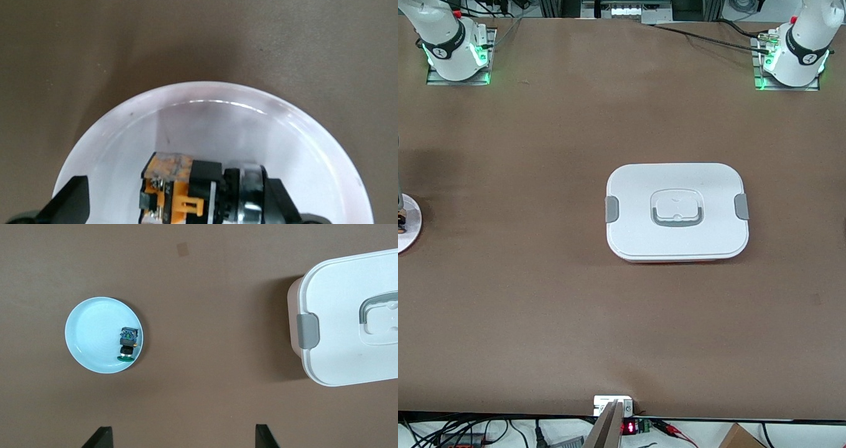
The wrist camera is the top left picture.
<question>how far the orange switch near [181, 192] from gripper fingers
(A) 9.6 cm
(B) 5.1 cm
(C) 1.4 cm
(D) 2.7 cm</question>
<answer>C</answer>
